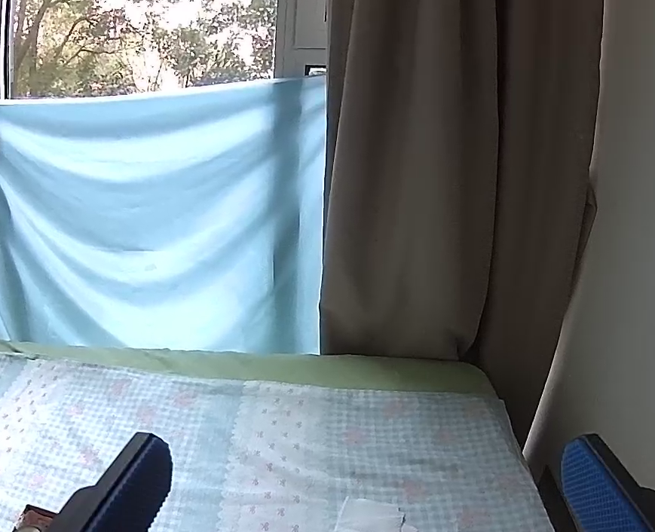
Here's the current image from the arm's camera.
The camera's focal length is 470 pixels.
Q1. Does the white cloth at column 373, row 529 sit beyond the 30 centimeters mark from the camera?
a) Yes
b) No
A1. a

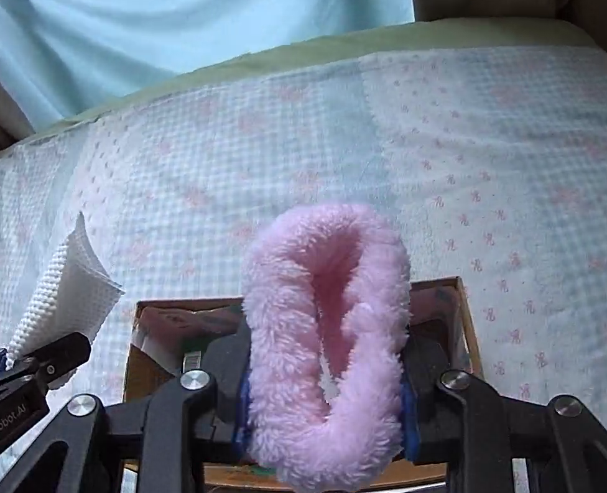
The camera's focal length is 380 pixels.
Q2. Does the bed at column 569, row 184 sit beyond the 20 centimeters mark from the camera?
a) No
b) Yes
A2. b

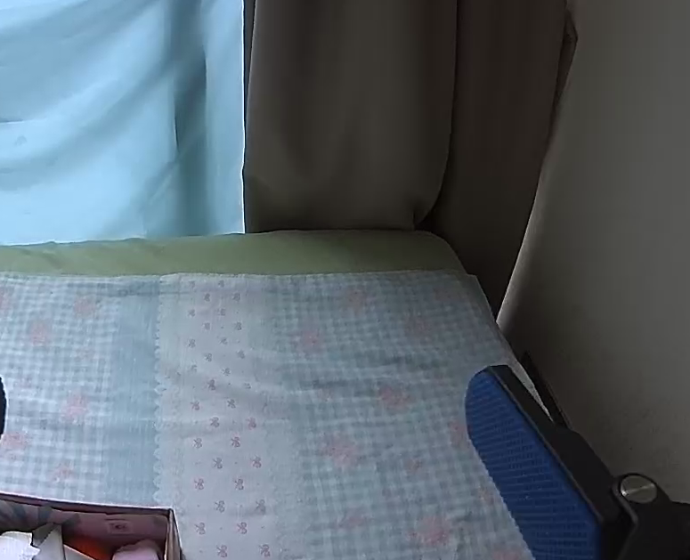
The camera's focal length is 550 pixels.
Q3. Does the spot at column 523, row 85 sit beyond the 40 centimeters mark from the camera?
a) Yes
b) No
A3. a

